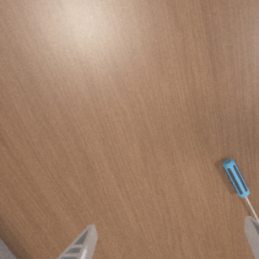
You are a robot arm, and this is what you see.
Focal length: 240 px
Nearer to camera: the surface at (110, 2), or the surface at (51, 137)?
The surface at (110, 2).
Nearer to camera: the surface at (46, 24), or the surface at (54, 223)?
The surface at (46, 24).
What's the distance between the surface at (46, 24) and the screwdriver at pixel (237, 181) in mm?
301 mm.
